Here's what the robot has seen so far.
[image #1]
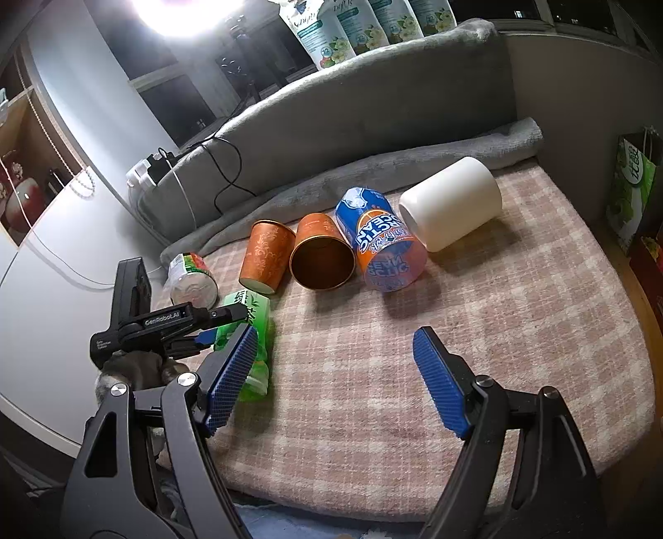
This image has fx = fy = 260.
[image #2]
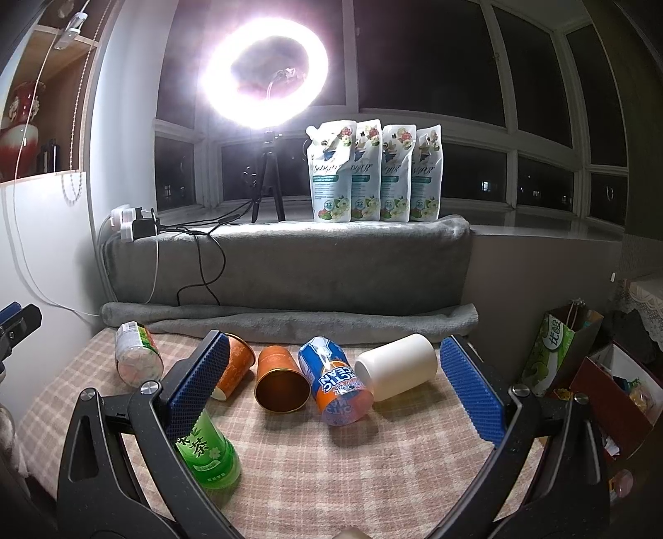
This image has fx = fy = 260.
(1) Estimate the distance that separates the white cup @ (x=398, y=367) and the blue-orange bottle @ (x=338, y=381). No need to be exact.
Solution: Approximately 77 millimeters.
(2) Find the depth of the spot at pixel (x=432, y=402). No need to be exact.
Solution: Approximately 289 millimeters.
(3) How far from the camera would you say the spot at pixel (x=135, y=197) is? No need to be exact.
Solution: Approximately 601 millimeters.
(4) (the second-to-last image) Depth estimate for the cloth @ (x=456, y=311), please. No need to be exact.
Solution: Approximately 209 millimeters.
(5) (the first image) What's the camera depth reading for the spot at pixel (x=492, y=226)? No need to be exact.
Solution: Approximately 244 millimeters.
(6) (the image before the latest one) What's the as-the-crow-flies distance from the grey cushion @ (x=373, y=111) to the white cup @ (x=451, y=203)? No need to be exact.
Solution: Approximately 199 millimeters.
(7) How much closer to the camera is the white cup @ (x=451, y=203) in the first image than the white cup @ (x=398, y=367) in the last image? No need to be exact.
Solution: 73 millimeters.
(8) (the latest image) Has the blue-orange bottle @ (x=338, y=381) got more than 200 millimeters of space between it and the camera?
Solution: Yes.
